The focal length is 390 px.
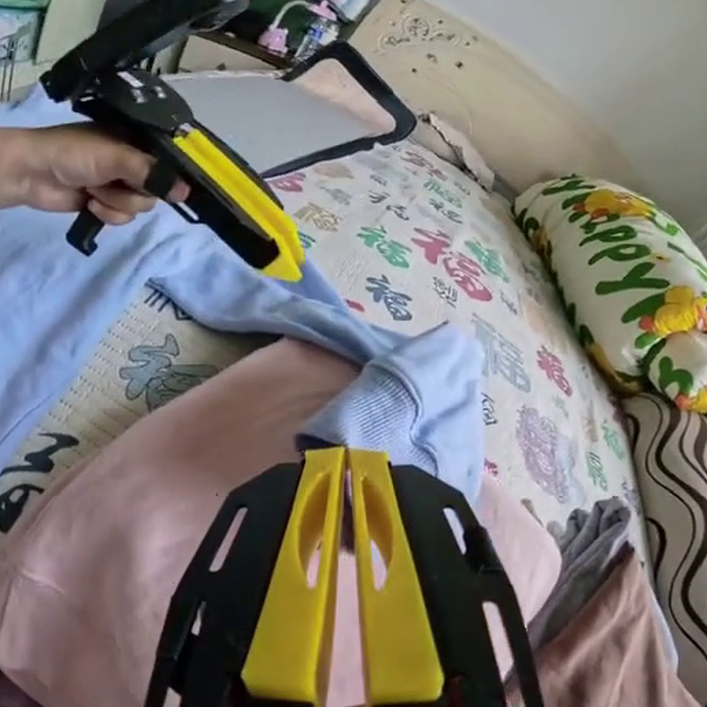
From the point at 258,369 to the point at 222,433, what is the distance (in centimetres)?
6.9

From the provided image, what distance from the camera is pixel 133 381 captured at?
31.7 centimetres

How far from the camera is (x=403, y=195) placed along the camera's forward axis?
100.8 centimetres

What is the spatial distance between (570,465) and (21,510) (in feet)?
2.490

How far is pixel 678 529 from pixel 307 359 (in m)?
0.870

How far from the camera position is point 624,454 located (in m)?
0.809

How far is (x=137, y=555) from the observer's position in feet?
0.554

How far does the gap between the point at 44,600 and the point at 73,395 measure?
17.4 centimetres

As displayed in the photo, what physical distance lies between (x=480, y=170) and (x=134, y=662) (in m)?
1.926

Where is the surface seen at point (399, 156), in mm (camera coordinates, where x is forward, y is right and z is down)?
(1306, 155, -694)

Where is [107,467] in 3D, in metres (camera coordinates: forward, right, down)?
(0.206, -0.154, 0.063)

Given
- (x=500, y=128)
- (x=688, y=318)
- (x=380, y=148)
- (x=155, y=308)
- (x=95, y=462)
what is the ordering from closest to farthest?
(x=95, y=462), (x=155, y=308), (x=688, y=318), (x=380, y=148), (x=500, y=128)

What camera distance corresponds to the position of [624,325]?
911 millimetres

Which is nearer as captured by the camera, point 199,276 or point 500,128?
point 199,276

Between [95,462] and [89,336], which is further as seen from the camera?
[89,336]

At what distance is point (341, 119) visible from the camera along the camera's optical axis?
125.7 centimetres

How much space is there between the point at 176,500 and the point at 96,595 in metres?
0.074

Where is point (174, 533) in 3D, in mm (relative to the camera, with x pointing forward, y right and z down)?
(184, -101, 94)

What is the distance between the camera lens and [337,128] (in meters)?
1.154

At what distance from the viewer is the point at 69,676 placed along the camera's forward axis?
0.141 meters

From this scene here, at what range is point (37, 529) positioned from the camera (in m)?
0.171

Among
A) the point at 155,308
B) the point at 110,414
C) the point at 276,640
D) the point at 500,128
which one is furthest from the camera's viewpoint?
the point at 500,128

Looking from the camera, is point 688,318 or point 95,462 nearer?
point 95,462
